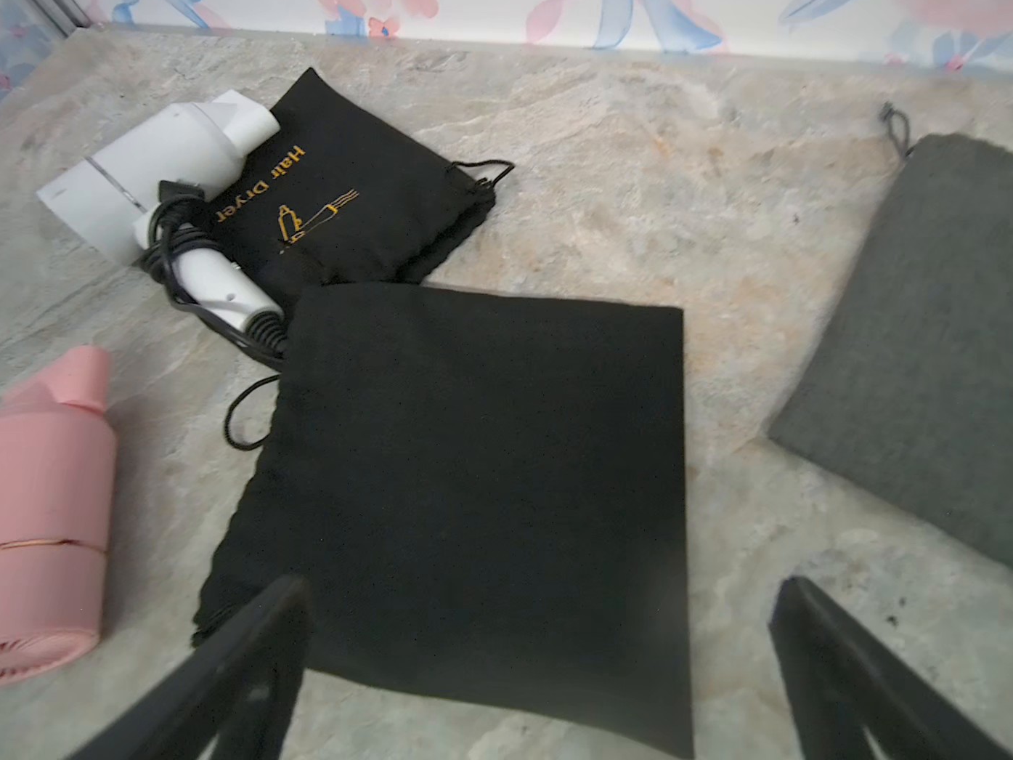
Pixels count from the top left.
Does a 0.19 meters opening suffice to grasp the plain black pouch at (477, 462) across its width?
no

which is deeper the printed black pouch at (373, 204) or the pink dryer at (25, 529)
the printed black pouch

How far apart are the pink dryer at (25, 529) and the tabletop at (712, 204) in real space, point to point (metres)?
approx. 0.468 meters

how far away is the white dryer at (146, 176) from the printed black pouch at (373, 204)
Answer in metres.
approx. 0.167 meters

